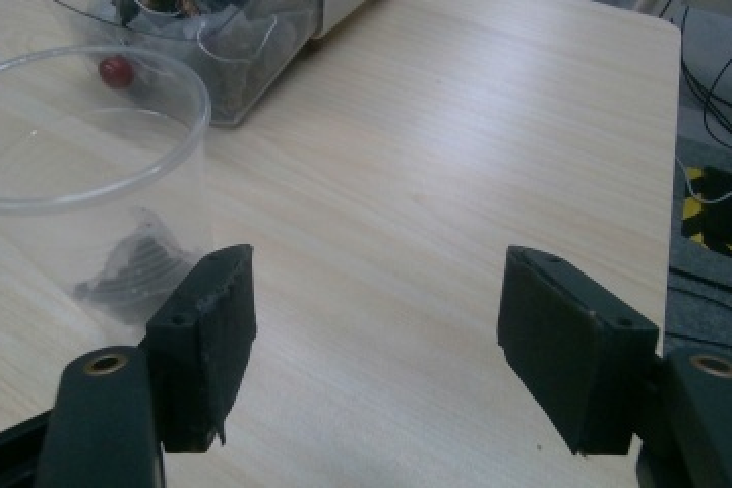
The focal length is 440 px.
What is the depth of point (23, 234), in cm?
10.5
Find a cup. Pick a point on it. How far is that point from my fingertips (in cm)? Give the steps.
Where the fingertips would meet: pixel (371, 269), depth ≈ 11.2 cm
Cup: pixel (57, 143), depth ≈ 13.8 cm
Forward = object depth - fingertip depth = 13.8 - 11.2 = 2.6 cm
Right of the fingertips ≈ -9.7 cm
Down from the fingertips ≈ -3.8 cm
Straight-line distance = sqrt(forward^2 + right^2 + down^2) = sqrt(2.6^2 + (-9.7)^2 + (-3.8)^2) = 10.7 cm
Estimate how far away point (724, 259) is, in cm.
116.7
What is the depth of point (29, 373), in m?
0.169
